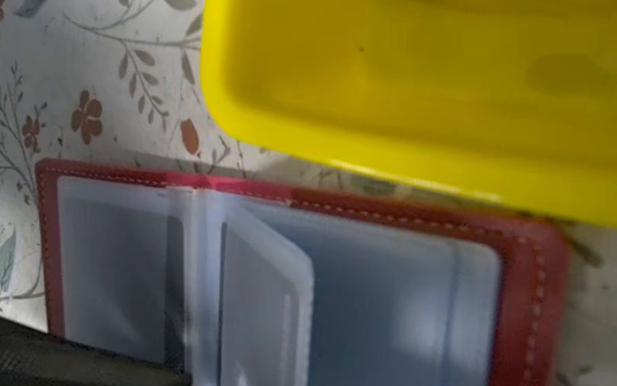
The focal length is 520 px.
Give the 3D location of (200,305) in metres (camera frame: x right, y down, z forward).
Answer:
(-0.031, 0.030, 0.142)

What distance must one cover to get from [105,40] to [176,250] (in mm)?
67

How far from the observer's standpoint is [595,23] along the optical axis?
94 millimetres

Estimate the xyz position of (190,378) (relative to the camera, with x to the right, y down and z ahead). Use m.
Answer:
(-0.032, 0.047, 0.132)

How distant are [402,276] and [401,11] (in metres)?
0.050

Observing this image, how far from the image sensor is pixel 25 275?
0.647ft

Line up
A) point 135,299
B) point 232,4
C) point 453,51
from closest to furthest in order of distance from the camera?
point 232,4 < point 453,51 < point 135,299

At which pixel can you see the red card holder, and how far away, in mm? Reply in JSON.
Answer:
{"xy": [519, 339], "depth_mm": 99}

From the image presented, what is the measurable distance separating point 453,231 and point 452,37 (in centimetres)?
3.5

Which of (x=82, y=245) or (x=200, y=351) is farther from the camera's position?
(x=82, y=245)

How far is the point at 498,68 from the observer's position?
102mm

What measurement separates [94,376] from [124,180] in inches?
2.43

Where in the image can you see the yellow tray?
(408,100)

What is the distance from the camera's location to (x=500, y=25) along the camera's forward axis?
10.1 centimetres

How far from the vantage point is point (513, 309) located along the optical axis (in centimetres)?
10.0

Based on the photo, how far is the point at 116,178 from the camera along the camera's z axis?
0.160 meters

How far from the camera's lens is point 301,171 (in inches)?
4.98

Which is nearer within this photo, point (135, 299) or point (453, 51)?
point (453, 51)

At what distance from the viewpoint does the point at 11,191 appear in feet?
0.647
